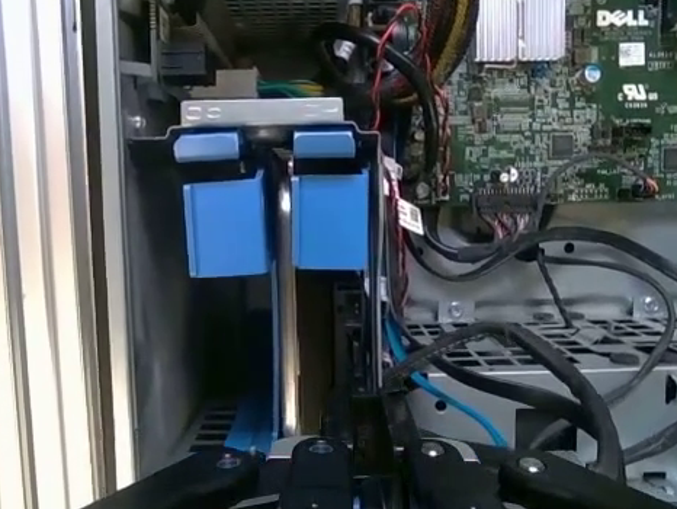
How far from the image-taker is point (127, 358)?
0.489ft

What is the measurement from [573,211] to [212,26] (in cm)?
20.6

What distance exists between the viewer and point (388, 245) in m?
0.23

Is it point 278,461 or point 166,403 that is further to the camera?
point 166,403

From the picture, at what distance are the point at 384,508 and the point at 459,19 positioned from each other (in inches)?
7.16

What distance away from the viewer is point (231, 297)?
0.961 feet

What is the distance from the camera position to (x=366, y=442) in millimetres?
129

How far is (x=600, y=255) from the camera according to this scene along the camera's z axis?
1.023 ft

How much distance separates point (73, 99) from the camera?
0.30m

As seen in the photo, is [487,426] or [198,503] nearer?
[198,503]

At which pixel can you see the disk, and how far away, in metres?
(331, 218), 0.156 metres

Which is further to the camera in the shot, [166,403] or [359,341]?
[166,403]

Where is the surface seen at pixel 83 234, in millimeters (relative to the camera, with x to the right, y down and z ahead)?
(-137, -11, 304)

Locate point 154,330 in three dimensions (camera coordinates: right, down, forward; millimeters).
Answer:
(-58, 24, 179)

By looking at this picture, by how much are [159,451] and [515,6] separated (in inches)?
9.95

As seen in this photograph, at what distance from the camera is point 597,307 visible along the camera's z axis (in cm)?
31.3

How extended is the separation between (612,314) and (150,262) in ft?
0.82

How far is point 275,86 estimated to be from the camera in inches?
8.42
